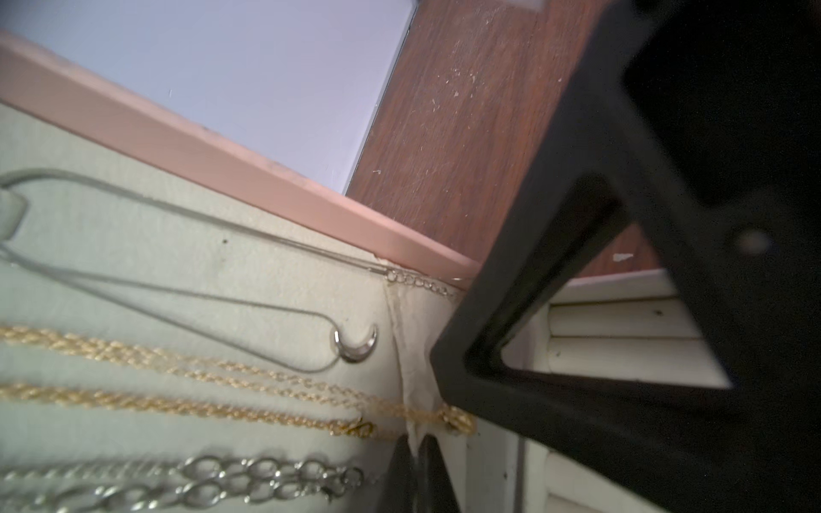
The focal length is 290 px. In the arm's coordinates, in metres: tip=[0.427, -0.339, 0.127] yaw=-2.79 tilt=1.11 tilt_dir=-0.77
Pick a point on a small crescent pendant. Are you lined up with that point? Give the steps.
Small crescent pendant: at (356, 349)
Spot straight below the gripper: (425, 438)
Gap right in the image: about -0.006 m
Gap up in the image: about 0.025 m
Image right, in the arm's axes = (cos(yaw), sin(yaw)) = (cos(-2.79), sin(-2.79)) = (-0.939, -0.344)
Image up, in the arm's axes = (-sin(yaw), cos(yaw)) = (0.344, -0.939)
Move = gap right * image right + gap up * image up = -0.006 * (-0.939, -0.344) + 0.025 * (0.344, -0.939) = (0.014, -0.021) m
Target = tip + move = (0.427, -0.339) + (0.014, -0.021) = (0.441, -0.360) m
Distance to move = sqrt(0.014^2 + (-0.021)^2) = 0.025 m
Lined up (within 0.02 m)? 0.025 >= 0.02, so no
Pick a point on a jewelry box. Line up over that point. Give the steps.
Jewelry box: at (248, 171)
Spot straight below the gripper: (425, 438)
Gap right in the image: about 0.001 m
Gap up in the image: about 0.059 m
Image right, in the arm's axes = (cos(yaw), sin(yaw)) = (cos(-2.79), sin(-2.79)) = (-0.939, -0.344)
Image up, in the arm's axes = (-sin(yaw), cos(yaw)) = (0.344, -0.939)
Move = gap right * image right + gap up * image up = 0.001 * (-0.939, -0.344) + 0.059 * (0.344, -0.939) = (0.019, -0.056) m
Target = tip + move = (0.427, -0.339) + (0.019, -0.056) = (0.446, -0.395) m
Distance to move = sqrt(0.019^2 + (-0.056)^2) = 0.059 m
Lined up already (within 0.02 m)? 0.059 >= 0.02, so no
